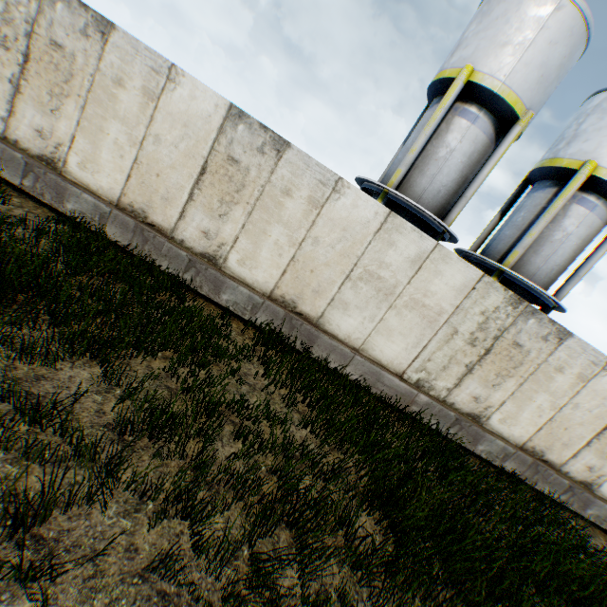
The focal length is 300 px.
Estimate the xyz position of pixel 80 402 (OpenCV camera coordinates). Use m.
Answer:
(-2.39, 1.06, 3.25)

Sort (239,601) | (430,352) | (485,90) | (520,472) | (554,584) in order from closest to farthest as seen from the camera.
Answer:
(239,601), (554,584), (430,352), (520,472), (485,90)

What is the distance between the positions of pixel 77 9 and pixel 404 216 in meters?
10.7

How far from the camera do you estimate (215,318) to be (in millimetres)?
6078

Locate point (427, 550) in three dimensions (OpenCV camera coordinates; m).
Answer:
(1.66, 3.31, 4.06)

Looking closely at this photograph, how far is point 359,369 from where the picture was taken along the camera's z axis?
716 centimetres

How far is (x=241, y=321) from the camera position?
6969mm

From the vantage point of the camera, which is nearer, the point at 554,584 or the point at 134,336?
the point at 134,336

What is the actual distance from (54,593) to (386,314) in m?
6.15

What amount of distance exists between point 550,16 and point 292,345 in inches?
521

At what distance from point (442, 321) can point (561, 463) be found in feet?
16.8

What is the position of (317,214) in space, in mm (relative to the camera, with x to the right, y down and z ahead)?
(283, -1823, 6238)

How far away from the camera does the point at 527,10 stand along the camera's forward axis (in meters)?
9.79

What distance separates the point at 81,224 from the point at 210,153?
10.2 feet

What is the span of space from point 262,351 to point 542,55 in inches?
519

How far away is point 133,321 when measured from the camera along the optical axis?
446 centimetres

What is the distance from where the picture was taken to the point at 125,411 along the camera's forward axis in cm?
347

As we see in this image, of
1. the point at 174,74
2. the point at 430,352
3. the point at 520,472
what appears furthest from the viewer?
the point at 520,472

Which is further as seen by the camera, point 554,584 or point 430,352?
point 430,352

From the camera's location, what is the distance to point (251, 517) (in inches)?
127

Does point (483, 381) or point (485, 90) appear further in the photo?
point (485, 90)

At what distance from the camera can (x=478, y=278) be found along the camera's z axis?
6.47 m

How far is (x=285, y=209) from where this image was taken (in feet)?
20.5
